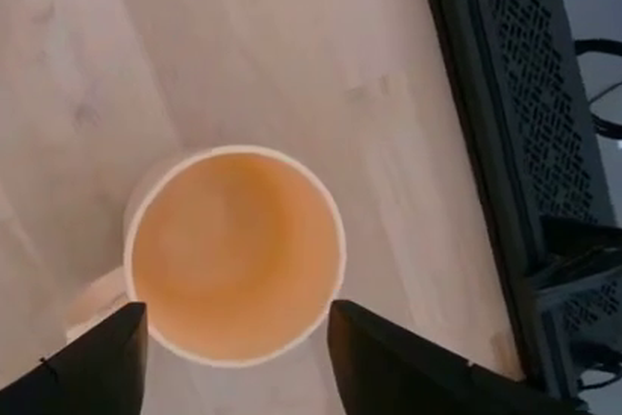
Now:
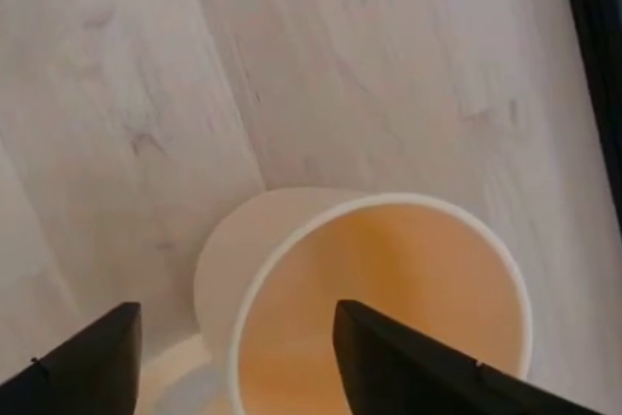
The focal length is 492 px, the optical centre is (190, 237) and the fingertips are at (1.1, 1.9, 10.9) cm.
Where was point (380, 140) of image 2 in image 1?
[276, 109]
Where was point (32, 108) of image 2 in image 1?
out of view
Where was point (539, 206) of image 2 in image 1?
[408, 161]
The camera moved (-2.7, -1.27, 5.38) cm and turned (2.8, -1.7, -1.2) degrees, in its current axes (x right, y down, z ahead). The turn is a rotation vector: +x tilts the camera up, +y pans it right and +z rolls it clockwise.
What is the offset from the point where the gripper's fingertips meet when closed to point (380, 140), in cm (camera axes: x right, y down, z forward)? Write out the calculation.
Match in image 1: (276, 109)
Lens distortion: small
With the camera's turn undone = (276, 109) rotated by (-2.8, 1.7, 1.2) degrees = (292, 136)
Parallax in x = 292 - 380 = -88 px
Pixels from centre = 292 - 190 = 102 px
Depth = (focal length * move right - pixels from centre * move ahead) / parallax = (492 * (-2.7) - 102 * 5.38) / (-88) = (-1328.4 - 548.76) / (-88) = -1877.16 / (-88) = 21.3 cm
Right of the camera = (x - centre x) * depth / focal length = (380 - 190) * 21.3 / 492 = 8.2 cm
Down from the camera = (y - centre y) * depth / focal length = (140 - 237) * 21.3 / 492 = -4.2 cm
Offset = (right, down, depth) - fingertips = (8.2, -4.2, 21.3) - (1.1, 1.9, 10.9) = (7.1, -6.1, 10.4) cm
If I closed now, would that point be between the fingertips? no
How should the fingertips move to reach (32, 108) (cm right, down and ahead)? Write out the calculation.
Match in image 1: out of view, so can't triangulate
Depth ≈ 19.2 cm
Right of the camera = (x - centre x) * depth / focal length = (32 - 190) * 19.2 / 492 = -6.2 cm
Down from the camera = (y - centre y) * depth / focal length = (108 - 237) * 19.2 / 492 = -5.0 cm
Offset = (right, down, depth) - fingertips = (-6.2, -5.0, 19.2) - (1.1, 1.9, 10.9) = (-7.3, -6.9, 8.3) cm
If I closed now, would that point be between the fingertips? no
